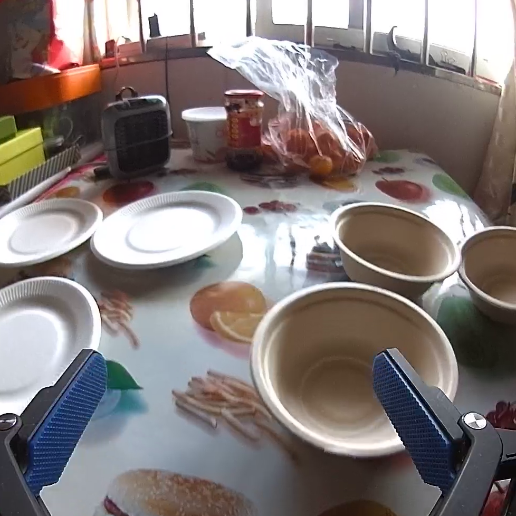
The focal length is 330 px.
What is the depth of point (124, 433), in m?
0.182
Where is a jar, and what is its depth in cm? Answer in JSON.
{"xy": [245, 107], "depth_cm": 47.4}
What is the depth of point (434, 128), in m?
0.628
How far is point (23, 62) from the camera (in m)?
0.562
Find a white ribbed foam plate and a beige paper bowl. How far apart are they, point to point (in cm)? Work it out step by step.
White ribbed foam plate: pixel (165, 229), depth ≈ 37.6 cm
Beige paper bowl: pixel (315, 346), depth ≈ 22.6 cm
Gap across the image ≈ 17.1 cm
Depth gap = 37.6 - 22.6 = 15.0 cm
Distance = sqrt(gap across the image^2 + depth gap^2) = sqrt(17.1^2 + 15.0^2) = 22.7 cm
